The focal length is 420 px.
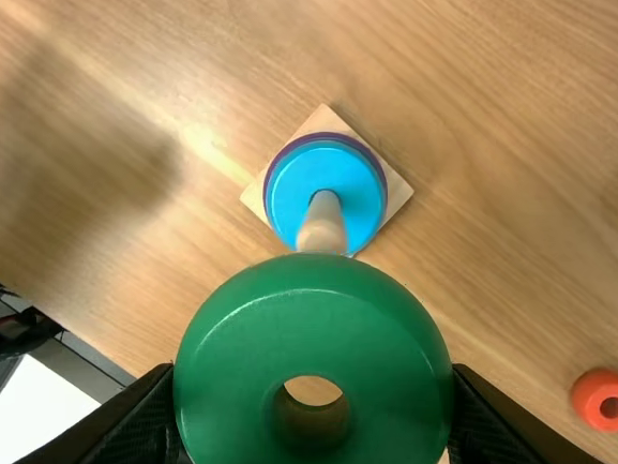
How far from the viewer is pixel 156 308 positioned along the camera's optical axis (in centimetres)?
31.6

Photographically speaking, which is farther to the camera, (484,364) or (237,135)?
(484,364)

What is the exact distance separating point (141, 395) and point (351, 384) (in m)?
0.040

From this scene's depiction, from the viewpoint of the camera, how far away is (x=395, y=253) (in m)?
0.299

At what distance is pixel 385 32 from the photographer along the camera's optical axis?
0.272 m

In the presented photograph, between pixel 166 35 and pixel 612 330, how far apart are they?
1.249 ft

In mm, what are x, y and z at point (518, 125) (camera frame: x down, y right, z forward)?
(-72, 142, 278)

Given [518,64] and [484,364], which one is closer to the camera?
[518,64]

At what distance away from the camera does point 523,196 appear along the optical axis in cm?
28.7

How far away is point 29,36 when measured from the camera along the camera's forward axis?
28.5cm

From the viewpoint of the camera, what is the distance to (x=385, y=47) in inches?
10.79

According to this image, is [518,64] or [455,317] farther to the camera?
[455,317]

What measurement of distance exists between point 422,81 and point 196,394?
0.835 ft

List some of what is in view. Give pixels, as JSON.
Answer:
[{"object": "orange ring", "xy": [606, 400]}, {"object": "dark green ring", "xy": [224, 345]}, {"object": "peg", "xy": [322, 225]}, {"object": "light blue ring", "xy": [355, 177]}]

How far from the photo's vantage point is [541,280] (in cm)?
29.7

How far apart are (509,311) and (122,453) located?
0.294 m

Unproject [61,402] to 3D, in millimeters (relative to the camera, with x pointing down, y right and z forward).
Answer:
(140, -203, 338)

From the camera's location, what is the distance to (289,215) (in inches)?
9.20
